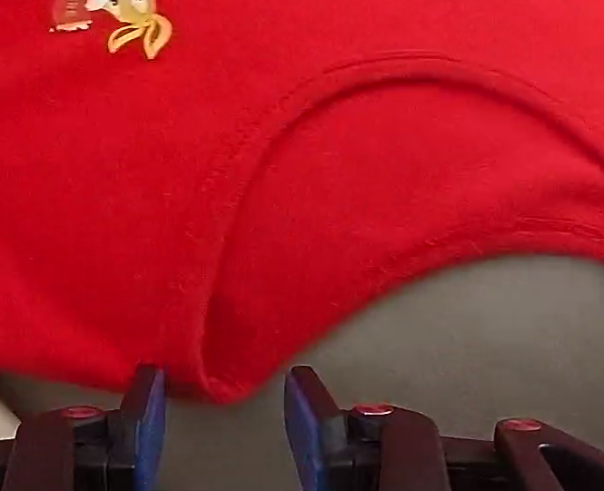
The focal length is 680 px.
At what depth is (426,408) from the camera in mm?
185

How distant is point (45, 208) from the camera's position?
0.173m

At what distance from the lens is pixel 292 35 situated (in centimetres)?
21.4

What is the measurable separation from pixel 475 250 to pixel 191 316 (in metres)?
0.085

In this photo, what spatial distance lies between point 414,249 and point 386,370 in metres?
0.035

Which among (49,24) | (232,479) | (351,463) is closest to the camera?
(351,463)

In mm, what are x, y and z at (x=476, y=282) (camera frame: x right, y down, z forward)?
(52, 11, 196)

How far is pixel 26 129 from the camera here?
0.591 ft

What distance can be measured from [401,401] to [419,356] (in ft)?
0.045

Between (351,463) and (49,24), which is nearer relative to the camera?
(351,463)

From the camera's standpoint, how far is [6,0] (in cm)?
20.1

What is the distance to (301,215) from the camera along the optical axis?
0.618 ft

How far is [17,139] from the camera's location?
178 mm

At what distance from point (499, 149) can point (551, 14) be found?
0.257 ft

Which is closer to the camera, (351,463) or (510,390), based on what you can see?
(351,463)

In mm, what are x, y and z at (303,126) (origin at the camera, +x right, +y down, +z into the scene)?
(1, -35, 199)

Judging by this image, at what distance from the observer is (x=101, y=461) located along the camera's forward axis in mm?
90

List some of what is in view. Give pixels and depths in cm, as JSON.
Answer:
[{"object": "sofa", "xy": [493, 335], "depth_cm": 19.3}]
